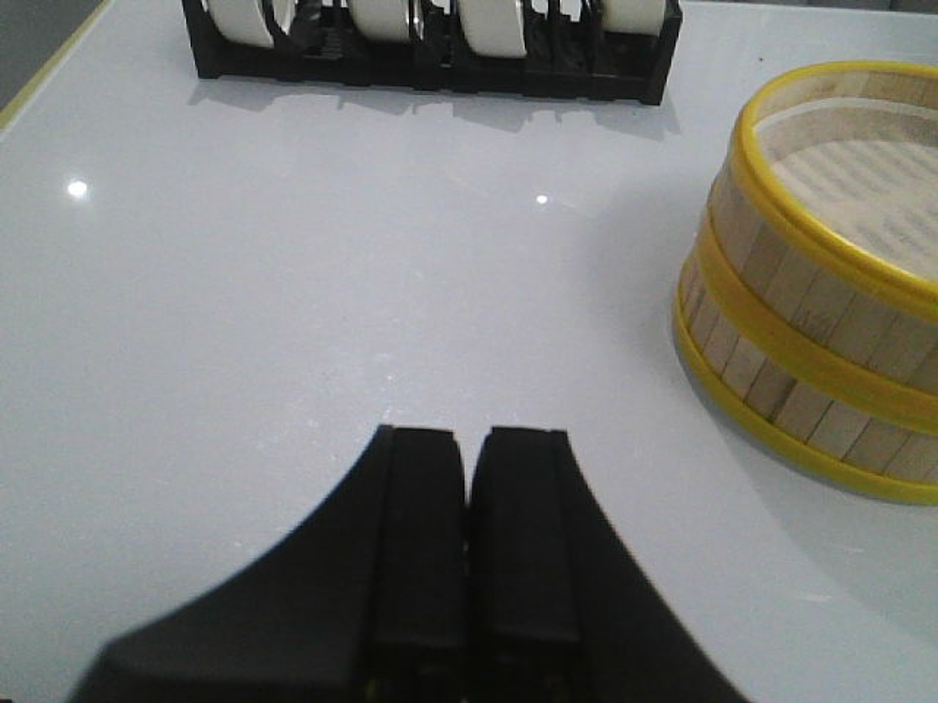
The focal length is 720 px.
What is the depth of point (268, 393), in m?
0.396
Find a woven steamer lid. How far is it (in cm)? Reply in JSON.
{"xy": [806, 306], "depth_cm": 33.0}
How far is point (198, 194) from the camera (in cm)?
51.4
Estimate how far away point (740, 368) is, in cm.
37.9
